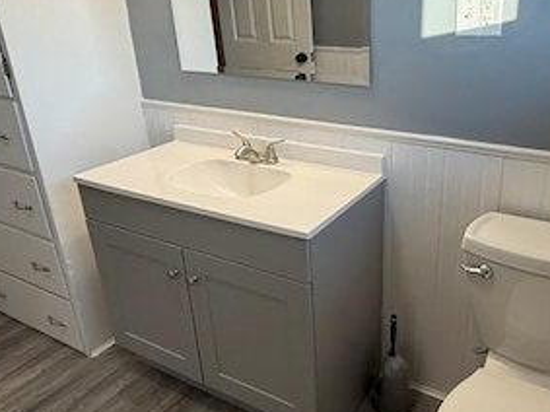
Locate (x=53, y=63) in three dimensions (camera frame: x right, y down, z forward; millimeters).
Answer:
(-755, -507, 1891)

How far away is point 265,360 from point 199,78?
1.06m

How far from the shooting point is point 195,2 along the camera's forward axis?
1.85 meters

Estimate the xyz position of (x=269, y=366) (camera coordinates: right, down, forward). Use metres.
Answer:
(0.00, 0.49, 1.57)

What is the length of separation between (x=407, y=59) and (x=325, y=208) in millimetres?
507

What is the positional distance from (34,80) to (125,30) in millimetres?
417

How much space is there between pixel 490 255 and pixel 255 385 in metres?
0.86

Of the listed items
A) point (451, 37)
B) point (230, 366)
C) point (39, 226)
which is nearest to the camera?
point (451, 37)

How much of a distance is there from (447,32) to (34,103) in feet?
4.61

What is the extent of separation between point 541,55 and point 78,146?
64.8 inches

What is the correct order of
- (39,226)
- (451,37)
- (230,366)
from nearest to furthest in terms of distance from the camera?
(451,37) < (230,366) < (39,226)

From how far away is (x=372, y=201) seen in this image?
5.10ft

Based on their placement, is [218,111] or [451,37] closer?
[451,37]

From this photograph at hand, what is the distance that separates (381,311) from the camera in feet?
5.83

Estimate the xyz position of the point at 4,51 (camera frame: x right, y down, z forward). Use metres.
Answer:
(-0.86, -0.51, 1.78)

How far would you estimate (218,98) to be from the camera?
1936mm

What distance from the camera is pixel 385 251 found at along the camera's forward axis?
1.69m

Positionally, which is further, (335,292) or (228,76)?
(228,76)

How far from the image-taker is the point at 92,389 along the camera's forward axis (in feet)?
6.75

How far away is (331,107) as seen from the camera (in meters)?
1.64

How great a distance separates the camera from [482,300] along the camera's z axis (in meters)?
1.28

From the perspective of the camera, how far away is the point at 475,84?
52.3 inches

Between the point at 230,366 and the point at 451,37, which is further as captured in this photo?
the point at 230,366
